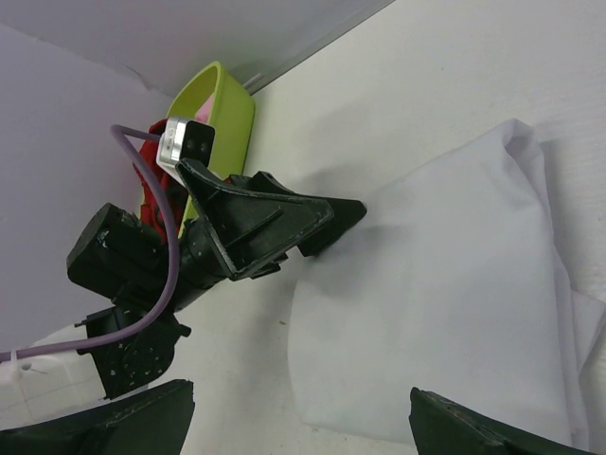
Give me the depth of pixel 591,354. Roughly 18.2 cm.
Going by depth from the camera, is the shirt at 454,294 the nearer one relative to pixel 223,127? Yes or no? Yes.
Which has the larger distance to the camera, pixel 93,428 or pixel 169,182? Pixel 169,182.
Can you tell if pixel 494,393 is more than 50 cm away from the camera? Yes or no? No.
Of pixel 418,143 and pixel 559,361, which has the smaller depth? Pixel 559,361.
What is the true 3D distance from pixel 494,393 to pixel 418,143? Roughly 17.7 cm.
